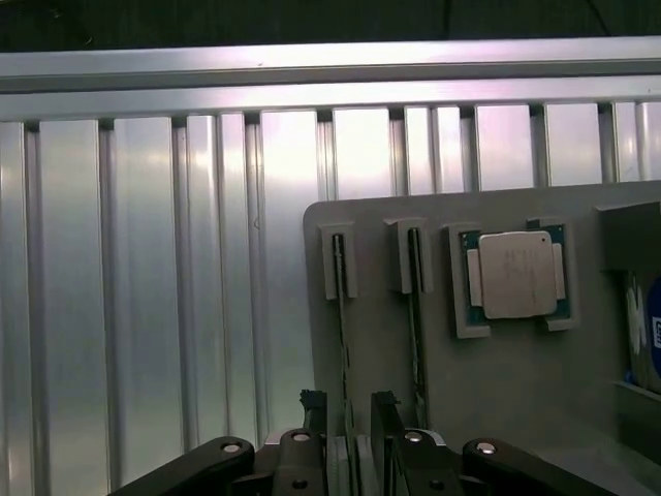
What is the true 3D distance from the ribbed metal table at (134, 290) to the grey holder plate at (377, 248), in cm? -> ~13 centimeters
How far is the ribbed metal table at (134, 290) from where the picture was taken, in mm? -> Approximately 217 millimeters.
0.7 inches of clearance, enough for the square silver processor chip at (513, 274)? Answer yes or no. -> no
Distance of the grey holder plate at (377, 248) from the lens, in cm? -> Estimated at 21 centimeters.
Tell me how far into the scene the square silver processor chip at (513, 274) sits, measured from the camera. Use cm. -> 20 centimeters or so.
